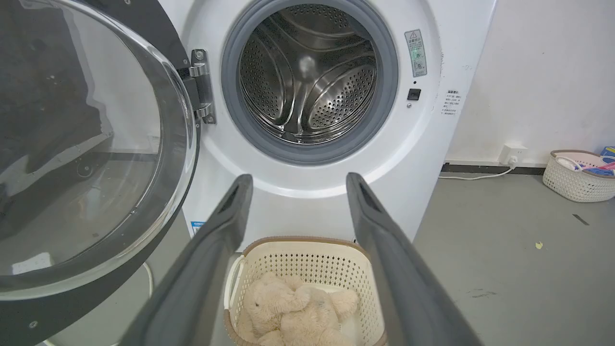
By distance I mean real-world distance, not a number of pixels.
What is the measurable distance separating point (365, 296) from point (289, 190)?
0.973 ft

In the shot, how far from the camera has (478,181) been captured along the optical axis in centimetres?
109.0

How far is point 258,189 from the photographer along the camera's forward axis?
55.1cm

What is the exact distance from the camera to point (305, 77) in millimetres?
794

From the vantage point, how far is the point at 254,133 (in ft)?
1.662

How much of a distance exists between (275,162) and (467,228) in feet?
2.437

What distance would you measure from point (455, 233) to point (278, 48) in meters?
0.861

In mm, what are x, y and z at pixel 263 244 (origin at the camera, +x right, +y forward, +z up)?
(-98, 549, -182)

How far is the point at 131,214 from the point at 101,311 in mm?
434

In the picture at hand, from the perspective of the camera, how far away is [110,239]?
0.947 feet

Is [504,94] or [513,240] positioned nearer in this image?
[513,240]

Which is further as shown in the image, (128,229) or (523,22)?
(523,22)

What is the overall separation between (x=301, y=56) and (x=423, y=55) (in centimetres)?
43.6

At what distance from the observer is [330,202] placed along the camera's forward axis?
0.568 meters

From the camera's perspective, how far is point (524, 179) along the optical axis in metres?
1.108

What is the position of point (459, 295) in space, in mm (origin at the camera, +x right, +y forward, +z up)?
(406, 603, -340)

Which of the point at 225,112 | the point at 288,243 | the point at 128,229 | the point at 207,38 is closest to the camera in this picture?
the point at 128,229

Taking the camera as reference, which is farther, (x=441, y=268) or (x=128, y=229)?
(x=441, y=268)

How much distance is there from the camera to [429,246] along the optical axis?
75.2cm

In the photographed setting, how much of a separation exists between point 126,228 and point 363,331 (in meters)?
0.477

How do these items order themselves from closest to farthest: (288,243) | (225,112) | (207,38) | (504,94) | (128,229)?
(128,229)
(207,38)
(225,112)
(288,243)
(504,94)

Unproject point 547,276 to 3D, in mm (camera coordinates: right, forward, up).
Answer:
(718, 653, -323)

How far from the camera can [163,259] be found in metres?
0.674
